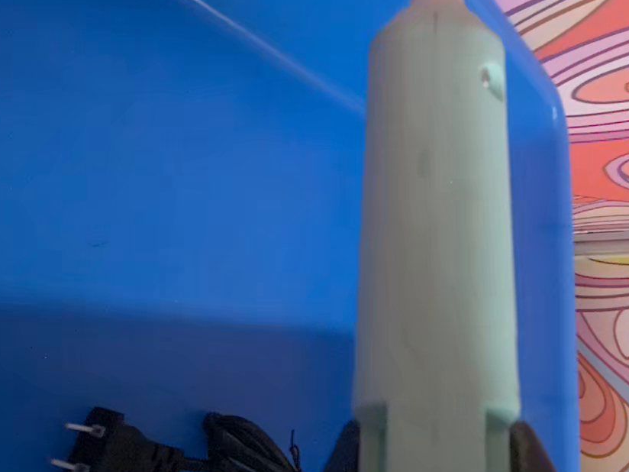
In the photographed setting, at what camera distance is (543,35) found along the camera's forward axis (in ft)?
1.03

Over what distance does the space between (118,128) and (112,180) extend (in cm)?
2.2

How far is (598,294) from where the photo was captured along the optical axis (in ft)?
2.53

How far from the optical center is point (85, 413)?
0.24m

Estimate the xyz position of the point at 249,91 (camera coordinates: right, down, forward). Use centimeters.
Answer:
(-3.4, -7.8, 29.9)

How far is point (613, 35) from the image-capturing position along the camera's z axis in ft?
0.99

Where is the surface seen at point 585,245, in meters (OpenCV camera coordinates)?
(0.449, 0.018, 0.783)

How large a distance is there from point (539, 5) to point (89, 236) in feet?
0.88

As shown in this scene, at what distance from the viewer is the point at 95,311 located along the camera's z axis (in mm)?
241

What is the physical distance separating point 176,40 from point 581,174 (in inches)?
18.40

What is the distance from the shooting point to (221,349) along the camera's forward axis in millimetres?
283

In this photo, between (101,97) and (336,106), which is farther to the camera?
(336,106)

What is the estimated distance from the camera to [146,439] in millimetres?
251

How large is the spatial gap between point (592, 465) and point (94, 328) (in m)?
0.76

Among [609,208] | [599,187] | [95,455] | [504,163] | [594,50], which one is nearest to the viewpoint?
[504,163]

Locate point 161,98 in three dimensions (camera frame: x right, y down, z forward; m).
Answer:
(-0.070, -0.063, 0.262)

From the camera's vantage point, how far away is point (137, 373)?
252 mm

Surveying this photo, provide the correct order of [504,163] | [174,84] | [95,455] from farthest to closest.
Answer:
[174,84]
[95,455]
[504,163]

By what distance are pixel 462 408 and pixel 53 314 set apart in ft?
0.65

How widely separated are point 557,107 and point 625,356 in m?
0.55

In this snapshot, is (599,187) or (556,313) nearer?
(556,313)

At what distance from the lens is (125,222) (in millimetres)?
249
